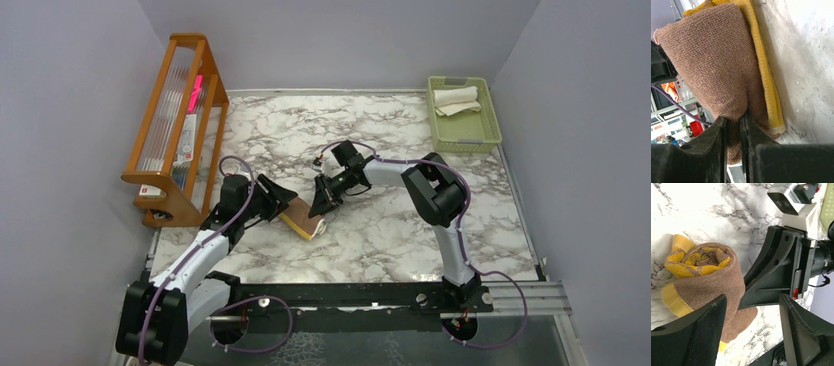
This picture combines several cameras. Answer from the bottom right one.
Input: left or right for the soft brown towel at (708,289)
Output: left
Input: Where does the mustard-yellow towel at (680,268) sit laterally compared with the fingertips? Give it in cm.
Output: 6.8 to the left
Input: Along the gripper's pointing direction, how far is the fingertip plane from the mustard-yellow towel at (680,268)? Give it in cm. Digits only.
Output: 2.3
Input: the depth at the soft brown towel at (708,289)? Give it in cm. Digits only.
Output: 15.9
